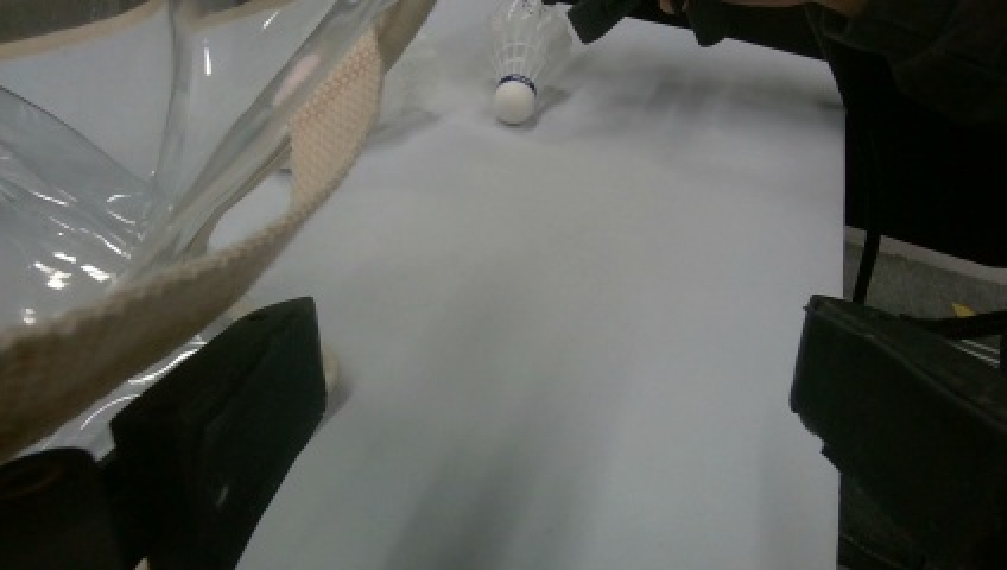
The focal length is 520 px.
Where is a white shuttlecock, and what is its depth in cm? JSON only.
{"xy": [530, 29], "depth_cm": 33.1}
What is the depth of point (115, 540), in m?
0.054
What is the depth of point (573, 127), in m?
0.330
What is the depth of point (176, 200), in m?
0.238
